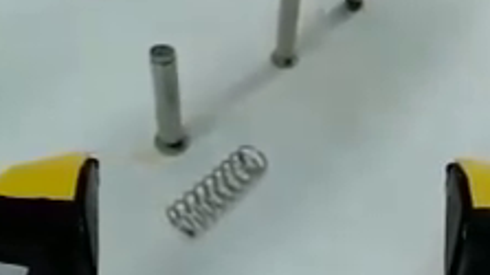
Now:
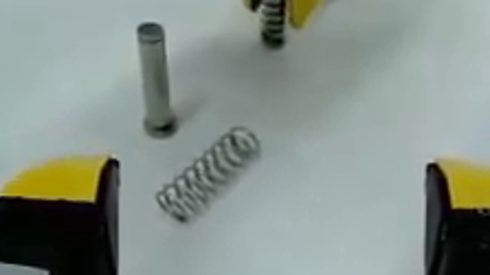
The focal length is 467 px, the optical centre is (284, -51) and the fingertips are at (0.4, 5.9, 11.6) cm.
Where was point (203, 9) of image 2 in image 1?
[215, 31]
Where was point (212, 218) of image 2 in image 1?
[219, 233]
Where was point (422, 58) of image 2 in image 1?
[430, 77]
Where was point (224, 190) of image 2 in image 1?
[232, 206]
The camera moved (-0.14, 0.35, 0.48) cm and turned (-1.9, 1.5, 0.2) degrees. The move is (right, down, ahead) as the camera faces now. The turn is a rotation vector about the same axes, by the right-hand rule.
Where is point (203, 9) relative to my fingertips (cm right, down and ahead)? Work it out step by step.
Same point in image 1: (215, 31)
Lens distortion: small
Corrected for the turn = (215, 31) rotated by (1.9, -1.5, -0.2) degrees = (203, 16)
Parallax in y = 16 - 9 = 7 px, too small to triangulate
Depth by eye ~ 30.9 cm
Right of the camera ~ -5.5 cm
Down from the camera ~ 4.1 cm
Offset = (right, down, depth) - fingertips = (-5.5, 4.1, 30.9) - (0.4, 5.9, 11.6) = (-5.9, -1.8, 19.3) cm
Between the fingers? no
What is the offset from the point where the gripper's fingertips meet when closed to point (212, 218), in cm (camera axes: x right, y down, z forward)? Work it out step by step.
Same point in image 1: (219, 233)
Lens distortion: too large to triangulate
Depth by eye ~ 16.4 cm
Right of the camera ~ -2.9 cm
Down from the camera ~ 10.8 cm
Offset = (right, down, depth) - fingertips = (-2.9, 10.8, 16.4) - (0.4, 5.9, 11.6) = (-3.3, 4.9, 4.8) cm
Between the fingers? no
